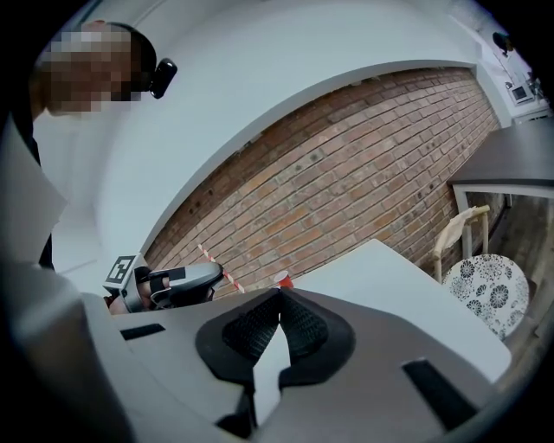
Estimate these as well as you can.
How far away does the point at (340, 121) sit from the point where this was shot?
approximately 0.503 m
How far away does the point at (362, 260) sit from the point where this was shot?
approximately 0.468 m
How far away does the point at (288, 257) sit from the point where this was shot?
approximately 0.663 m
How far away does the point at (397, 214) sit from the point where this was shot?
approximately 0.521 m
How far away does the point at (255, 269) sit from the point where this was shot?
approximately 0.714 m
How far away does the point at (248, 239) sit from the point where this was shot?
approximately 0.691 m
